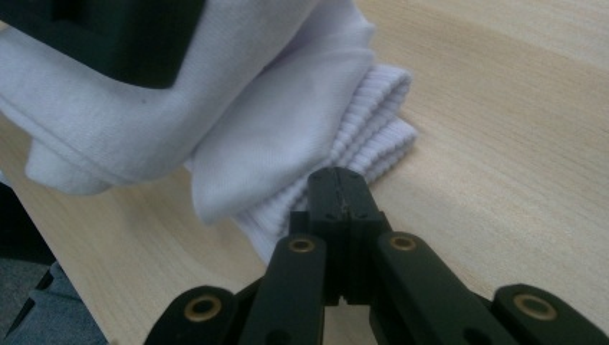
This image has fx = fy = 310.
Which of the spot at pixel 463,94 or the spot at pixel 591,253 is the shorter distance from the camera?
The closer one is the spot at pixel 591,253.

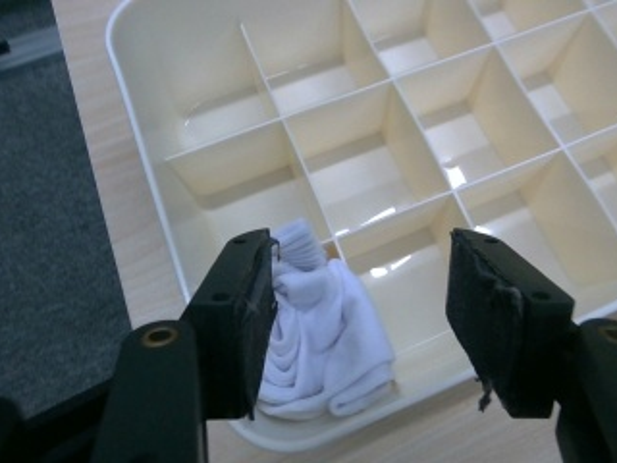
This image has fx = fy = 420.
Which of the spot at pixel 311,284 or the spot at pixel 484,159 is the shorter distance from the camera?
The closer one is the spot at pixel 311,284.

